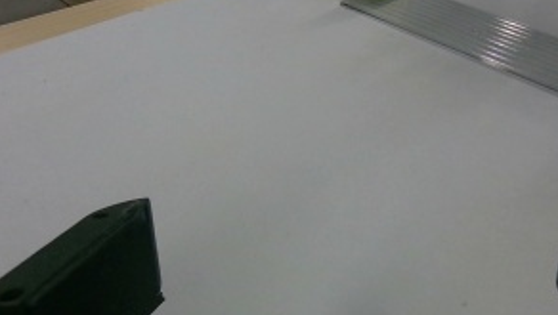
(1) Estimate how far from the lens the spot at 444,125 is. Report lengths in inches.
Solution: Maybe 10.8 inches.
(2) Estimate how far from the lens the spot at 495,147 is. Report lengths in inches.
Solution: Maybe 10.1 inches.
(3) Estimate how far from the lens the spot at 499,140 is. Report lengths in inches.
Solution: Maybe 10.3 inches.
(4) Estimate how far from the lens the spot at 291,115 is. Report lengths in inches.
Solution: Maybe 11.1 inches.
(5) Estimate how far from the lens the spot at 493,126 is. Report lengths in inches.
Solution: Maybe 10.7 inches.
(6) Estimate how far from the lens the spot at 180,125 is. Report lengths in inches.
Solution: Maybe 10.8 inches.
